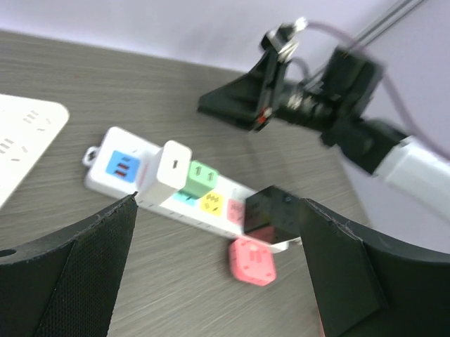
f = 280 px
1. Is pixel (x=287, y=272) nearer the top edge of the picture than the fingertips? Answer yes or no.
no
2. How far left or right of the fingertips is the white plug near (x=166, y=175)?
left 0.058 meters
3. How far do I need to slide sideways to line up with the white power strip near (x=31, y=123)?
left 0.194 meters
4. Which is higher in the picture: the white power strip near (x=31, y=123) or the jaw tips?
the white power strip near (x=31, y=123)
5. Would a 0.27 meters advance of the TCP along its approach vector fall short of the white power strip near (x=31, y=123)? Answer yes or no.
no
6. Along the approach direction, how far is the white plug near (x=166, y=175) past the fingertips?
0.100 meters
